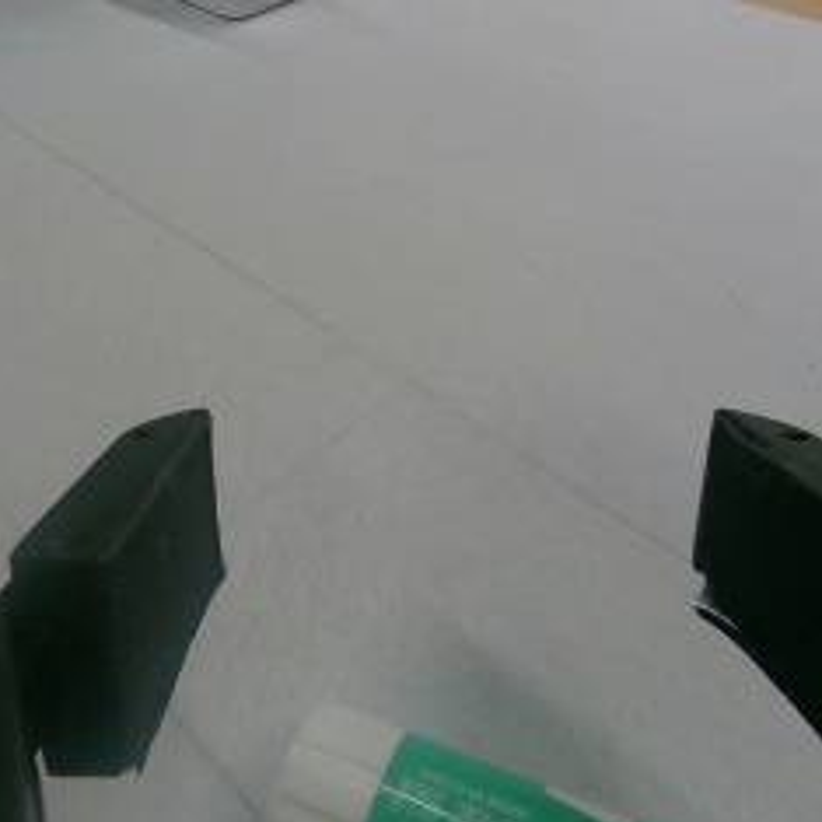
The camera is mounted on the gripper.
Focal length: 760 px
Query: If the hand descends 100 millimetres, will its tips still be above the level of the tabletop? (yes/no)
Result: No
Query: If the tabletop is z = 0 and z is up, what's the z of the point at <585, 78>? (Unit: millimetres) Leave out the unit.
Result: 0
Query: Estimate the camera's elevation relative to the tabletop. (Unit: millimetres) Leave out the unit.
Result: 142
